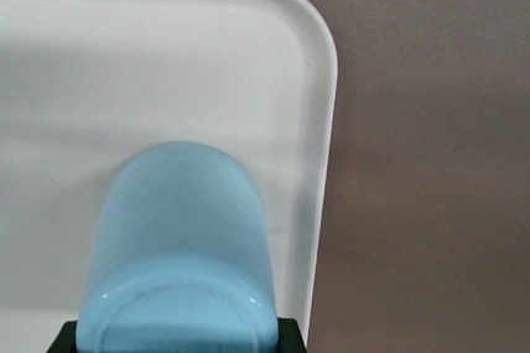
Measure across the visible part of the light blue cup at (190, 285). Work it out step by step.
Actual size ≈ 5.4 cm
Edge pixels: (87, 285), (271, 285)
Size in pixels = 271 - 87 = 184 px
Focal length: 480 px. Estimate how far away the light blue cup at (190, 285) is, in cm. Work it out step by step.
Depth = focal length × actual size / size in pixels = 480 × 5.4 / 184 = 14.1 cm
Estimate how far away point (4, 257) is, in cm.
20.7
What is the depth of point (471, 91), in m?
0.202
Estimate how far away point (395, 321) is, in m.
0.231
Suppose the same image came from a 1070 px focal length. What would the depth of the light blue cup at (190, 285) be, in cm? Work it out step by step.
Depth = focal length × actual size / size in pixels = 1070 × 5.4 / 184 = 31.4 cm
